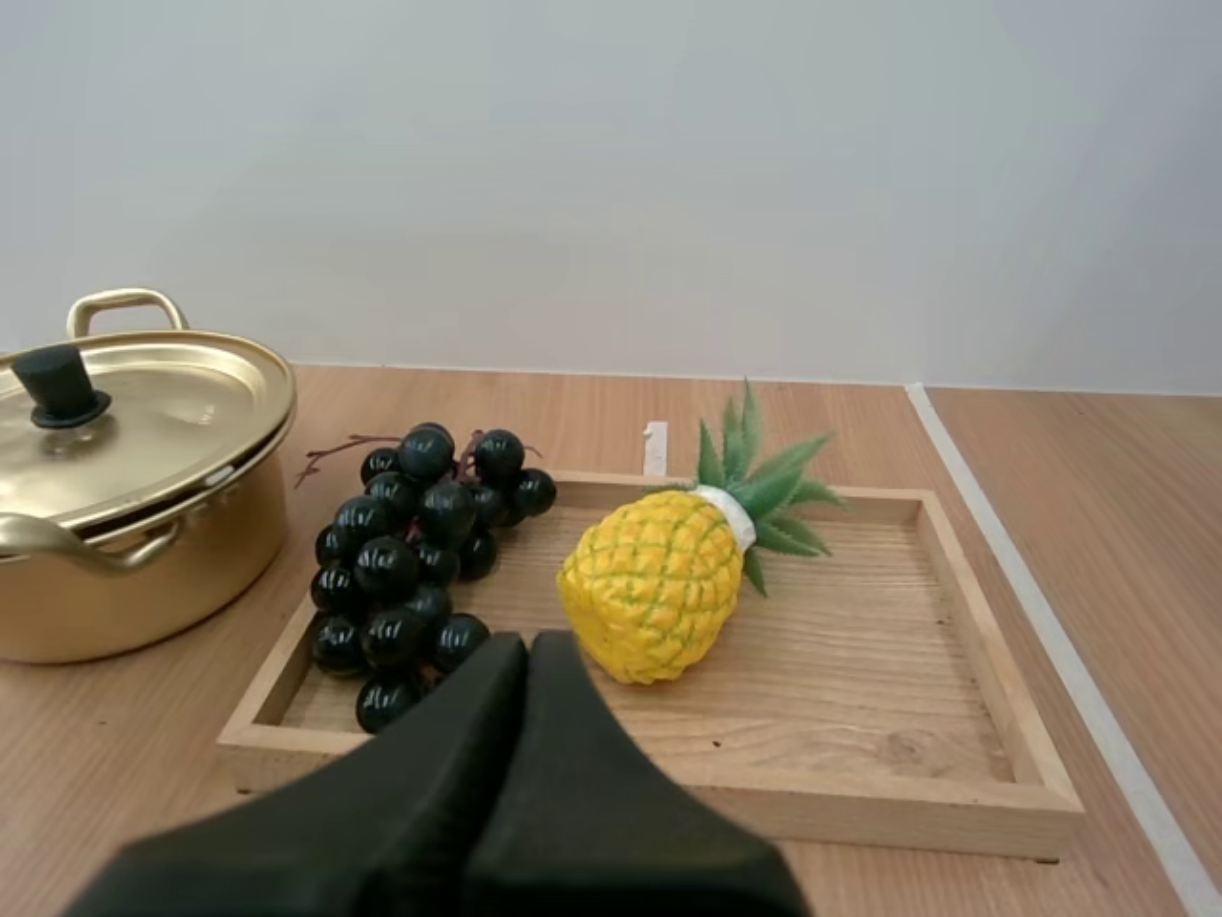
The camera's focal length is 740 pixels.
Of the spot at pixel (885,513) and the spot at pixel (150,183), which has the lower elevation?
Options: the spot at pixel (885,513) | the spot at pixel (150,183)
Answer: the spot at pixel (885,513)
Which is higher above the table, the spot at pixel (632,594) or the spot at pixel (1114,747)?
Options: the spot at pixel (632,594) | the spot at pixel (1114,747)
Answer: the spot at pixel (632,594)
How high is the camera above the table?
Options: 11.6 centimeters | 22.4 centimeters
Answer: 22.4 centimeters
